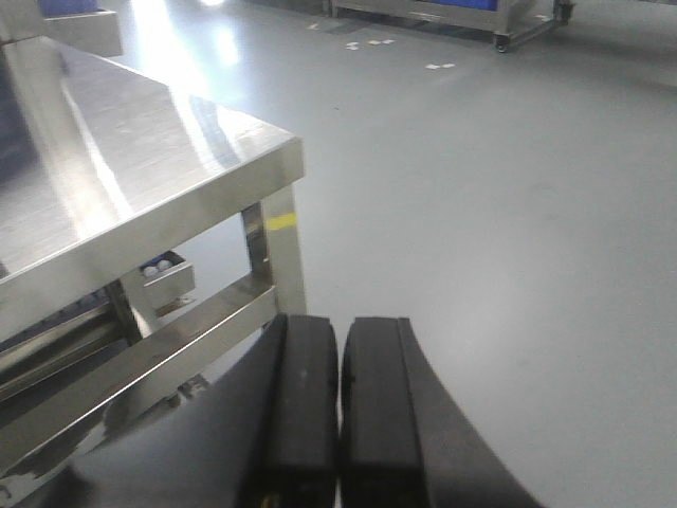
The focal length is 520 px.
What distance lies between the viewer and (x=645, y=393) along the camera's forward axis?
3.509 feet

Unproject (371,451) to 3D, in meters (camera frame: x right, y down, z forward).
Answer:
(0.007, 0.032, 0.076)

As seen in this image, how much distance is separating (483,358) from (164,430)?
1.176 meters

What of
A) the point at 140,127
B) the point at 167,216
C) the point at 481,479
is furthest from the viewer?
the point at 140,127

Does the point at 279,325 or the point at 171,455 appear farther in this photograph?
the point at 279,325

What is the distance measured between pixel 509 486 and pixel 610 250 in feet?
5.106

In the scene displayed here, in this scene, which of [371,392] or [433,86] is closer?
[371,392]

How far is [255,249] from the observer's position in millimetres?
472

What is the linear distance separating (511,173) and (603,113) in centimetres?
64.3

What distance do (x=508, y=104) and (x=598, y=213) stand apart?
2.773ft

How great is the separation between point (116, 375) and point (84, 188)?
15.5cm

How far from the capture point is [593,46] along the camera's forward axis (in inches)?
109.36

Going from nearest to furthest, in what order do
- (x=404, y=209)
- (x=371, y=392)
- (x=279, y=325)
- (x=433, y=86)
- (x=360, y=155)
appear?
1. (x=371, y=392)
2. (x=279, y=325)
3. (x=404, y=209)
4. (x=360, y=155)
5. (x=433, y=86)

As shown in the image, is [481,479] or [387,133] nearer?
[481,479]

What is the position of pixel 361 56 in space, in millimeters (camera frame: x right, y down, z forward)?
(198, -966, 2905)

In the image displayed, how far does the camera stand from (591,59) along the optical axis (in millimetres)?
2616

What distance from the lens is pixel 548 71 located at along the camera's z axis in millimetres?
2532

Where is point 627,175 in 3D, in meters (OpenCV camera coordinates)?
(0.996, -0.182, 1.730)

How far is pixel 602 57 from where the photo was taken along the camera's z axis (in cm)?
263.5

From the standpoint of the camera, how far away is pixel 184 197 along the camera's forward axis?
0.390 metres

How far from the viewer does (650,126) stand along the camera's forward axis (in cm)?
199.9

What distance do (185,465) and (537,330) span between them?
50.08 inches

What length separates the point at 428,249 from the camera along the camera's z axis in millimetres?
1478
